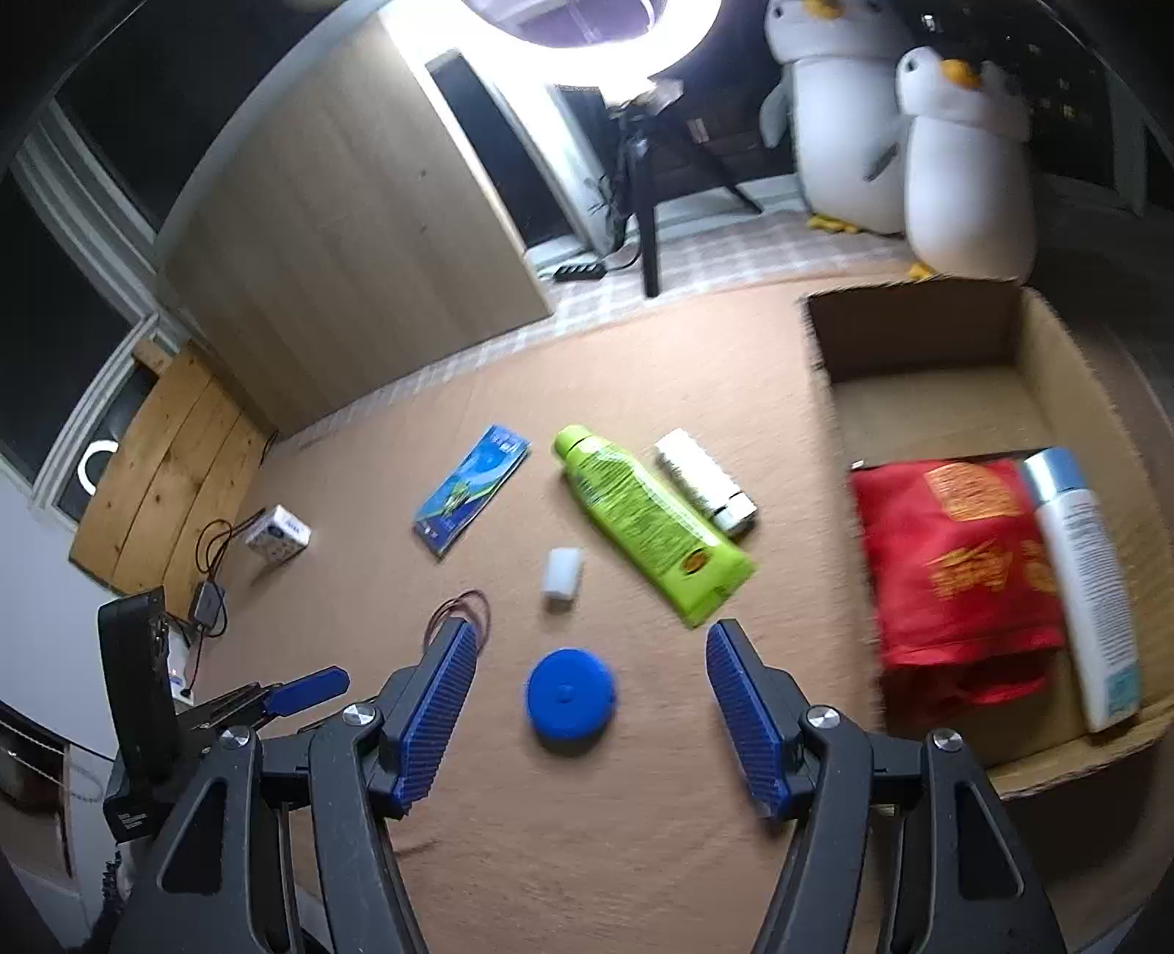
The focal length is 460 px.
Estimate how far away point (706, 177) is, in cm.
41.5
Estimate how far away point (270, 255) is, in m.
0.41
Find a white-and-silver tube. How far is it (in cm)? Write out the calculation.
Pixel: (706, 481)
Edge pixels: (688, 500), (722, 468)
Size in the image = √((722 - 688)² + (500 - 468)²) = 47 px
Actual size ≈ 2.8 cm
Depth = focal length × actual size / size in the image = 460 × 2.8 / 47 = 27.4 cm
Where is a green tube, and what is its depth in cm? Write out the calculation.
Pixel: (646, 518)
Edge pixels: (613, 545), (672, 488)
Size in the image = √((672 - 613)² + (545 - 488)²) = 82 px
Actual size ≈ 4.8 cm
Depth = focal length × actual size / size in the image = 460 × 4.8 / 82 = 26.9 cm
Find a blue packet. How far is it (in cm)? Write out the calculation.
Pixel: (472, 489)
Edge pixels: (422, 543), (514, 432)
Size in the image = √((514 - 422)² + (543 - 432)²) = 144 px
Actual size ≈ 11.6 cm
Depth = focal length × actual size / size in the image = 460 × 11.6 / 144 = 37.1 cm
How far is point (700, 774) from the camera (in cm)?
18.5
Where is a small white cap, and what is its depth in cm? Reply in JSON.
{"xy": [563, 571], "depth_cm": 26.7}
